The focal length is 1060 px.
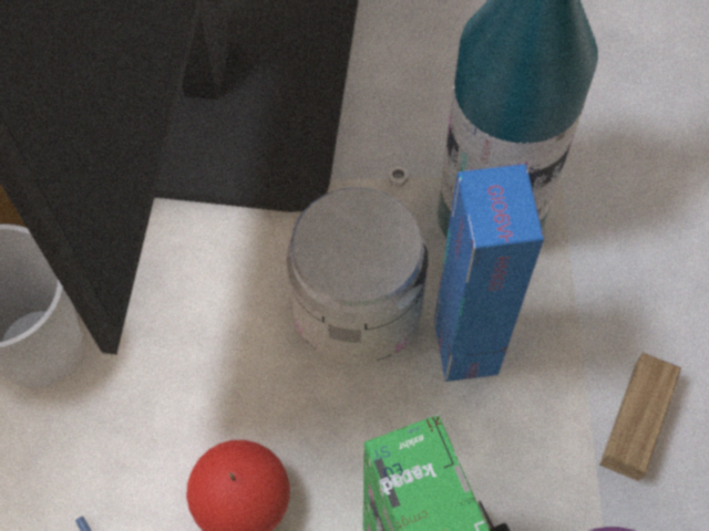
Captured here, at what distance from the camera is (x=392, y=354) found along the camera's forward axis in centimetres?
69.5

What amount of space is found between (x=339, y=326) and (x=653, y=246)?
9.56 inches

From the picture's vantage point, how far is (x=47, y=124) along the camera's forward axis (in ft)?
1.355

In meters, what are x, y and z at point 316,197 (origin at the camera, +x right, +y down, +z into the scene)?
(-0.027, -0.048, 0.745)

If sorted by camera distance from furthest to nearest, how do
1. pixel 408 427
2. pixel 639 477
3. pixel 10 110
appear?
pixel 639 477 → pixel 408 427 → pixel 10 110

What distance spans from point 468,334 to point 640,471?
0.140 metres

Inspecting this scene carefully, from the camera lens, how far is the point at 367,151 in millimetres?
773

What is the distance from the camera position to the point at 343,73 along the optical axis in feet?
2.595

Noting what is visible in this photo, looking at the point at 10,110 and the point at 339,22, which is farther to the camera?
the point at 339,22

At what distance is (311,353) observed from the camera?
2.307 ft

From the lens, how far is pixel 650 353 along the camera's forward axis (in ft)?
2.305

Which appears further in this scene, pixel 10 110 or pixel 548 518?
pixel 548 518

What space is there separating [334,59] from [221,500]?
0.352 metres

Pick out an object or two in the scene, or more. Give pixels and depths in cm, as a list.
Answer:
- block (640,417): 66.0 cm
- box (485,269): 54.4 cm
- jar (357,274): 62.4 cm

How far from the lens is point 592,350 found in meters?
0.704

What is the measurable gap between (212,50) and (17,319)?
0.227 meters

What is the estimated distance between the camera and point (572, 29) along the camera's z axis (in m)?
0.542

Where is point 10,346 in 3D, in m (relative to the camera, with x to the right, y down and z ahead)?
(-0.195, 0.046, 0.604)
